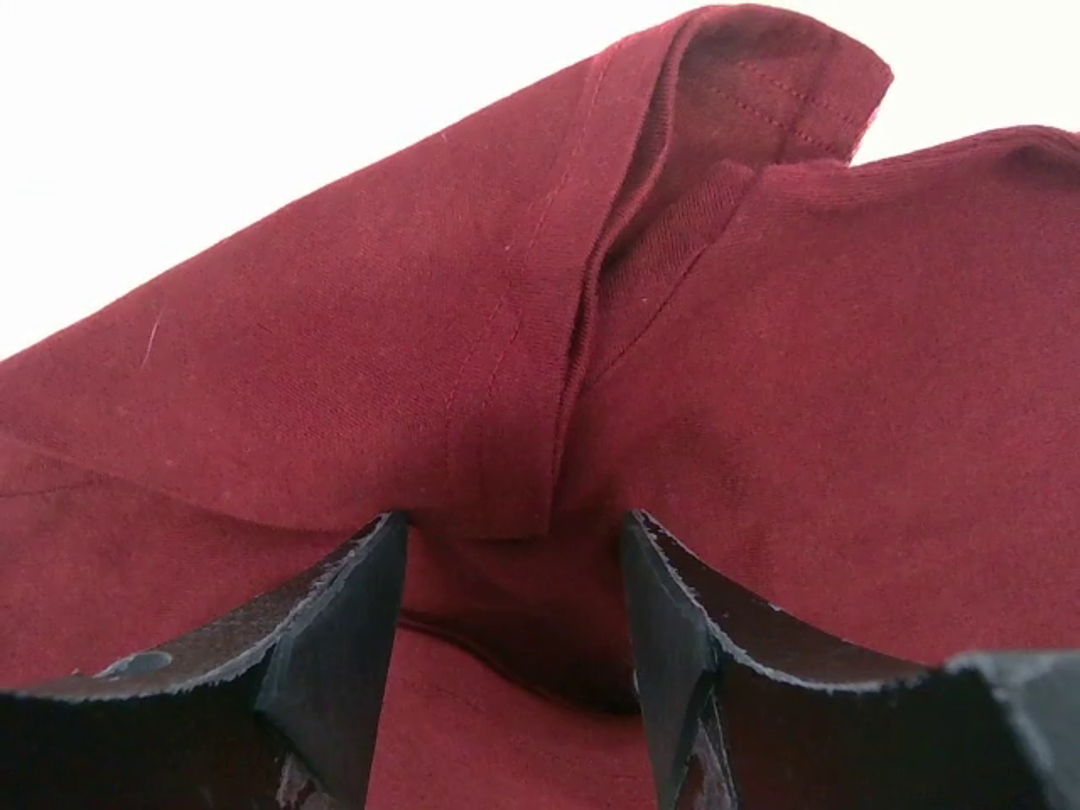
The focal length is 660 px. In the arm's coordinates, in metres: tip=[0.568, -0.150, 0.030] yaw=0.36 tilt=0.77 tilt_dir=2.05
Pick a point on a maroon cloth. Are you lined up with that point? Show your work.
Maroon cloth: pixel (628, 291)
Going straight down, the gripper lands at: (514, 519)
Offset right in the image: about 0.024 m
Offset up in the image: about 0.050 m
Image right, in the arm's axes = (cos(yaw), sin(yaw)) = (cos(0.36), sin(0.36)) = (0.936, 0.352)
Image up, in the arm's axes = (-sin(yaw), cos(yaw)) = (-0.352, 0.936)
Move = offset right * image right + offset up * image up = 0.024 * (0.936, 0.352) + 0.050 * (-0.352, 0.936) = (0.005, 0.055) m
Target = tip + move = (0.568, -0.150) + (0.005, 0.055) = (0.573, -0.095) m
Distance to move = sqrt(0.005^2 + 0.055^2) = 0.055 m
Lined up (within 0.02 m)? 0.055 >= 0.02, so no
